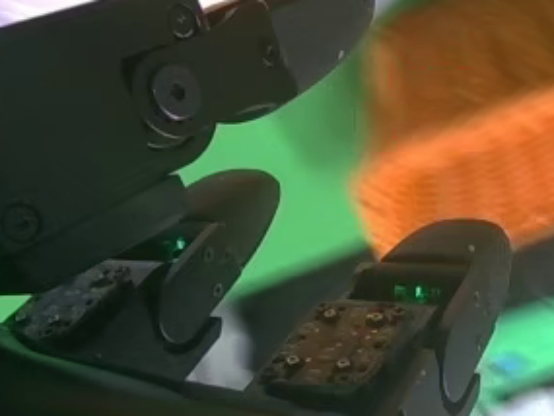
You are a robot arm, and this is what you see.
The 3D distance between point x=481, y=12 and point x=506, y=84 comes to 0.052 meters.
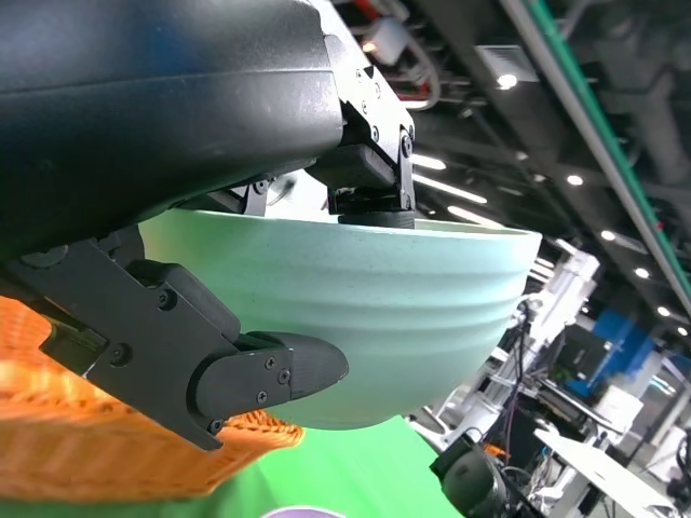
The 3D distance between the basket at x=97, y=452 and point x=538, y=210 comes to 6.969 meters.
